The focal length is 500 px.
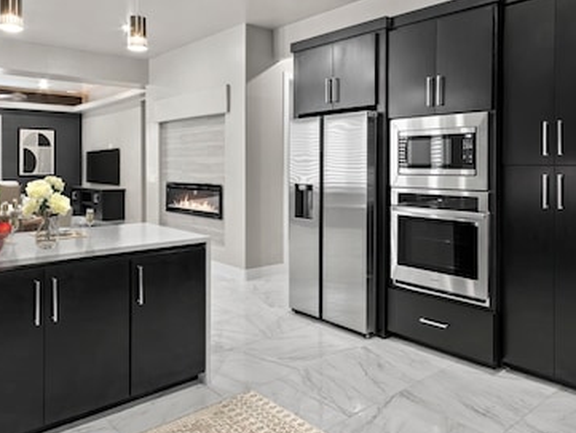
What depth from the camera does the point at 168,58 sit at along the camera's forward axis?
7026 mm

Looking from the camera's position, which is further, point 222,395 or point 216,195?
point 216,195

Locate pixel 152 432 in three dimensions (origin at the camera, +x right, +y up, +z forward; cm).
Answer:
(-67, -106, 257)

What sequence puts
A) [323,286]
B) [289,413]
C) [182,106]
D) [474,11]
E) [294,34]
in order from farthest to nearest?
[182,106], [294,34], [323,286], [474,11], [289,413]

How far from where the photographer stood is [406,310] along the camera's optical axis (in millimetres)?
3828

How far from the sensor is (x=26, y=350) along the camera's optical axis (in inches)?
94.1

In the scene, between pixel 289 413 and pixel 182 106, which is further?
pixel 182 106

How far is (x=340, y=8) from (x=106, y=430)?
168 inches

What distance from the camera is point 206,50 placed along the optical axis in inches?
245

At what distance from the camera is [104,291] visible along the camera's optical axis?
8.67 feet

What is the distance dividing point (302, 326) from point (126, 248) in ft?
6.70

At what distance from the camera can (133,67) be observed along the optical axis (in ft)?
24.3

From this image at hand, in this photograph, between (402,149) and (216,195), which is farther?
(216,195)

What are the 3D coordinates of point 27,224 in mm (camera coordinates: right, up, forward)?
(-3587, -99, 6926)

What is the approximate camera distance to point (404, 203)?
3.76m

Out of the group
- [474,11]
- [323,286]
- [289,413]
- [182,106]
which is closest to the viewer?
[289,413]

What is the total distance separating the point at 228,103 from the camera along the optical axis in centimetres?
582

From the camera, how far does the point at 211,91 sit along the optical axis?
19.8 ft

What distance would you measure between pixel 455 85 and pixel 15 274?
9.48 feet

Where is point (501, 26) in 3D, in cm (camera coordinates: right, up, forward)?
(139, 124, 321)

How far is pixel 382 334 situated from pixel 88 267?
2349mm

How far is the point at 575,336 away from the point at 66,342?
2.82 metres

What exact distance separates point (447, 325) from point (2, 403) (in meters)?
2.71
